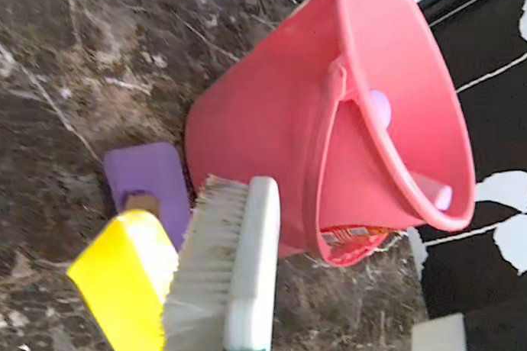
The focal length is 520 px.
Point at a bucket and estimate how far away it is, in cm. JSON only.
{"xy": [332, 113], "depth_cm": 30.5}
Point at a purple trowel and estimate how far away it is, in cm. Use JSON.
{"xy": [143, 176], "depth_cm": 36.8}
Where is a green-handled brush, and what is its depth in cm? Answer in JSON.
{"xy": [220, 300], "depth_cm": 13.1}
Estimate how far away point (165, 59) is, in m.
0.448
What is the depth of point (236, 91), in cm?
38.8
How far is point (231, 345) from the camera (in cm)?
11.9
